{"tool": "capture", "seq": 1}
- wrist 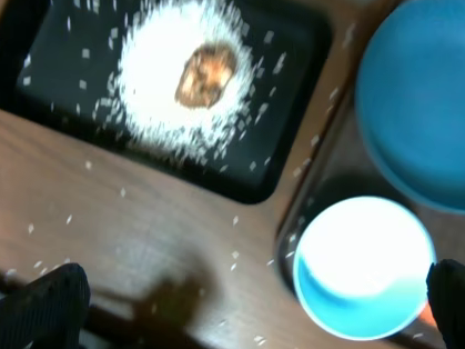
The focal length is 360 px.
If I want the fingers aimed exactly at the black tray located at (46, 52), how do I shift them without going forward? Left: 0.201 metres, up: 0.009 metres.
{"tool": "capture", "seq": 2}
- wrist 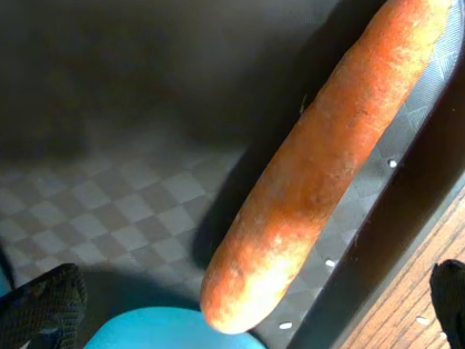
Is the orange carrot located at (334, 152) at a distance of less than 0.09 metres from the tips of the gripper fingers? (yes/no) Yes.
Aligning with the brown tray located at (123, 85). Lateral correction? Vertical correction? Left: 0.042 metres, up: 0.041 metres.
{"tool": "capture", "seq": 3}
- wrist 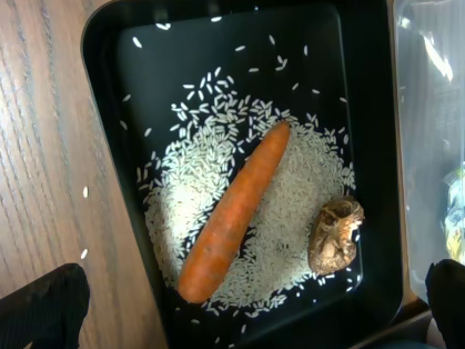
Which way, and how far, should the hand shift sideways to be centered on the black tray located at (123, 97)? Left: 0.081 metres.
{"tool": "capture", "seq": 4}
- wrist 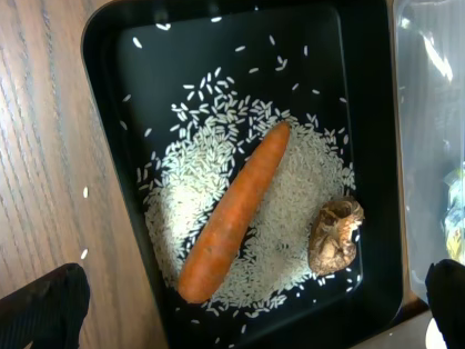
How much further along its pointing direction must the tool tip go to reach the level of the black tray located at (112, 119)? About 0.126 metres.
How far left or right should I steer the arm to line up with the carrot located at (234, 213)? Left: 0.015 metres.
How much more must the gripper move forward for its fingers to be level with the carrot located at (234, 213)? About 0.124 metres.
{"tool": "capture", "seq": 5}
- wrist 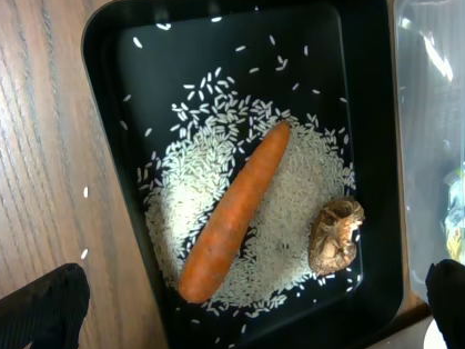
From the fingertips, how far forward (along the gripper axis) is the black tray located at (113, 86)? About 0.135 metres.
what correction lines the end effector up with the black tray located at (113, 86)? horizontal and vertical Left: 0.085 metres, up: 0.015 metres.
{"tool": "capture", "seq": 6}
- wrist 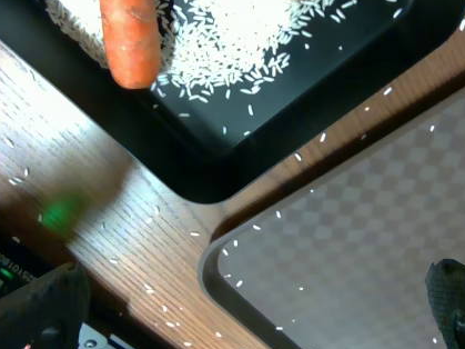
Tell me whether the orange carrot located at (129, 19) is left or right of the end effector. Left.
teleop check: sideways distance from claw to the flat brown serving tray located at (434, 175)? Right: 0.125 metres.
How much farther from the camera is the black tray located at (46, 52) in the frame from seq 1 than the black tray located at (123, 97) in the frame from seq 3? 0.122 metres.
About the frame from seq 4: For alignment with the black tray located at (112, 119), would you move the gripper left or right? Left.
